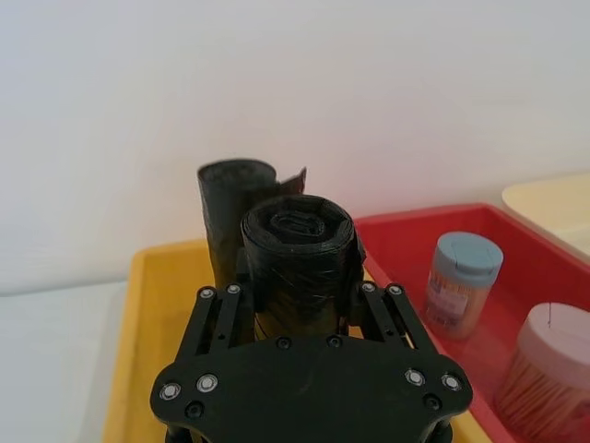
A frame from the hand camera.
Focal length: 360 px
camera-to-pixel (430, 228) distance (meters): 0.425
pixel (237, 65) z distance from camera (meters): 0.336
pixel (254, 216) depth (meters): 0.164
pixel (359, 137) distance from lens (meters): 0.403
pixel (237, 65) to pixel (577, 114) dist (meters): 0.427
